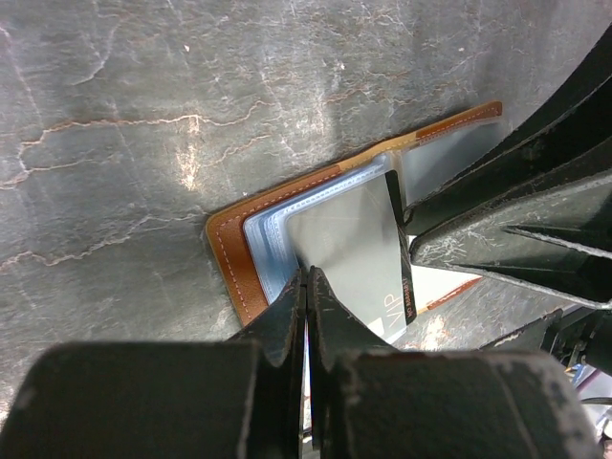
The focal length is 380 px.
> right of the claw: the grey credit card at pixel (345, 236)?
yes
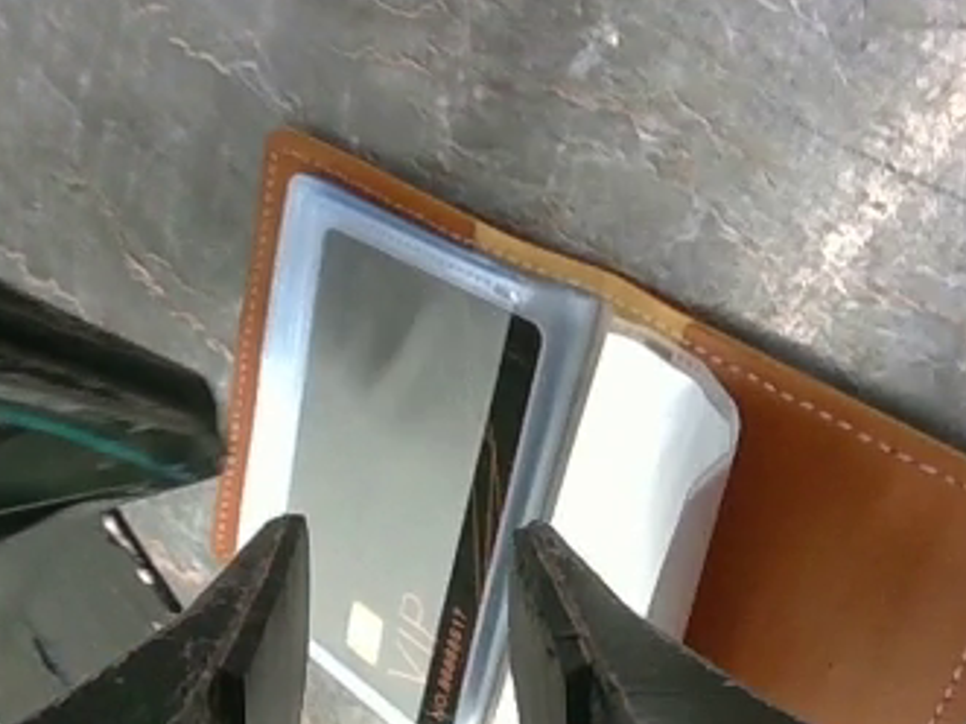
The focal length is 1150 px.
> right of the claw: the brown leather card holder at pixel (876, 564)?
yes
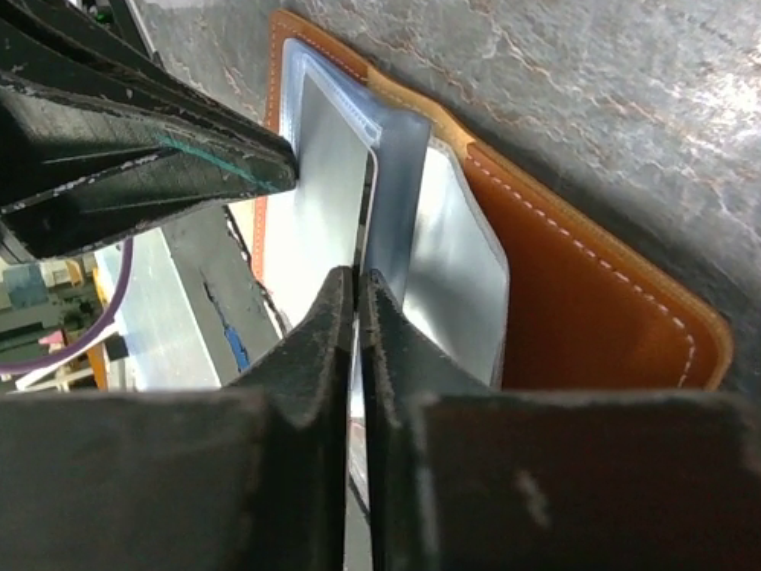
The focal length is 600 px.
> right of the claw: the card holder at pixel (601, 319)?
yes
